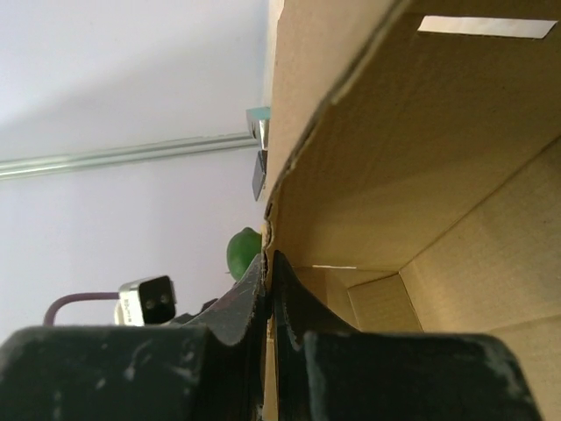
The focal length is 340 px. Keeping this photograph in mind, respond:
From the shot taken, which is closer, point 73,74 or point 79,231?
point 73,74

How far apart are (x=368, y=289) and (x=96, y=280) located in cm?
68.6

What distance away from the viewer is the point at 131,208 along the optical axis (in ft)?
2.601

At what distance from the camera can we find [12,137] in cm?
69.8

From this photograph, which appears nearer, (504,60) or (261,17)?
(504,60)

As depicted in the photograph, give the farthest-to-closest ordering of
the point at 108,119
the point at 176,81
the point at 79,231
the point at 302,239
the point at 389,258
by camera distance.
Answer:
the point at 79,231 → the point at 108,119 → the point at 176,81 → the point at 389,258 → the point at 302,239

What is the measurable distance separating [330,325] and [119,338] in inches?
2.01

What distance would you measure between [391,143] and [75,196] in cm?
84.4

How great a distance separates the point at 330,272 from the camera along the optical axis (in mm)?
221

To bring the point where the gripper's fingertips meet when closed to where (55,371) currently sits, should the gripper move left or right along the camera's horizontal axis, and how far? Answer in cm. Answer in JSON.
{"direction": "left", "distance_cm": 1.7}

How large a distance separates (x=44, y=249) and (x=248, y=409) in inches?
33.45

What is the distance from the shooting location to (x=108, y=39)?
0.529 metres

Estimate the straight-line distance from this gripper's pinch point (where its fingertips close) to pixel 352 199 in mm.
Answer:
44

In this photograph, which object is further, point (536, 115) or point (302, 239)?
point (302, 239)

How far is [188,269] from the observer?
29.83 inches

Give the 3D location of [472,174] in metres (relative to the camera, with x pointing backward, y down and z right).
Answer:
(-0.136, -0.015, 0.077)

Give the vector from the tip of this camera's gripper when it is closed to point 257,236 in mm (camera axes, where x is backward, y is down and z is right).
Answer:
(-359, 14, -31)

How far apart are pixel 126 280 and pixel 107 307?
0.215 ft

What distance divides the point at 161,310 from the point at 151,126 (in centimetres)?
55.3

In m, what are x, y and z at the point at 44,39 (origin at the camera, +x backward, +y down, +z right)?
(-0.510, -0.260, -0.355)

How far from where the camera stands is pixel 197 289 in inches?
29.32

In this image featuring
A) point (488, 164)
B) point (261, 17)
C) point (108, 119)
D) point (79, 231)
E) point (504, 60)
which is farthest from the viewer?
point (79, 231)

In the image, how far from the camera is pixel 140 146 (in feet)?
2.658

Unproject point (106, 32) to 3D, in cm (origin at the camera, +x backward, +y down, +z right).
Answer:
(-51.8, -27.6, -26.5)

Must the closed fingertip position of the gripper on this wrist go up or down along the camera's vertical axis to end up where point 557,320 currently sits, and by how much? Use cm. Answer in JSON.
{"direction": "down", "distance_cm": 1.9}

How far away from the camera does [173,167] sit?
0.837 m

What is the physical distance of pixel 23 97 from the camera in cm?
60.6
